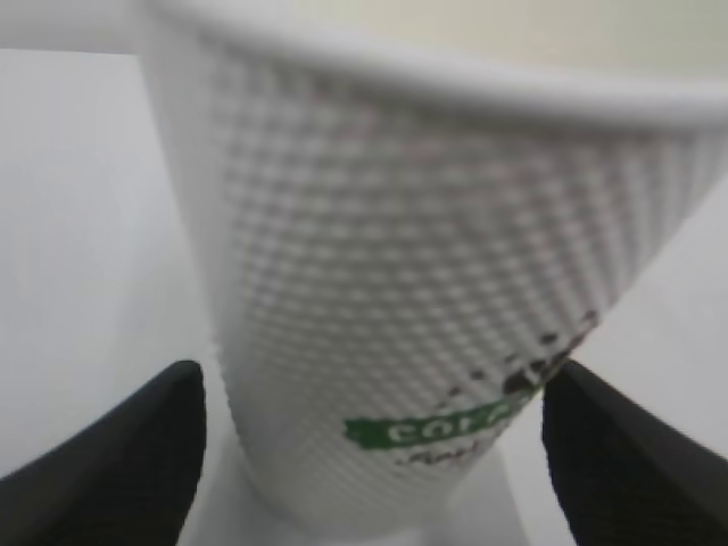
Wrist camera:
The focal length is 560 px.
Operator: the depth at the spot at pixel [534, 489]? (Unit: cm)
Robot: 13.9 cm
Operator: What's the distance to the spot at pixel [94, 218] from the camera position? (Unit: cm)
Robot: 19.1 cm
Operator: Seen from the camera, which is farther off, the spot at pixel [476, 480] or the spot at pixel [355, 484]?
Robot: the spot at pixel [476, 480]
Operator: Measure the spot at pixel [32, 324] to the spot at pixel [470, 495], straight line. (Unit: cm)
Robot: 12.5 cm
